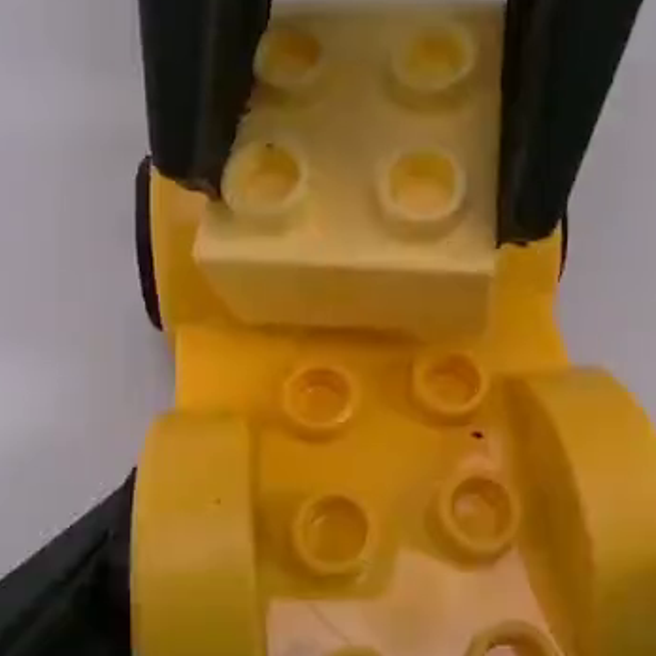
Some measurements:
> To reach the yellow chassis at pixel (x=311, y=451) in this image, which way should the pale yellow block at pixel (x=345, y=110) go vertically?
down
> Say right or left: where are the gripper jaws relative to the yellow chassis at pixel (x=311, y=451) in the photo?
right
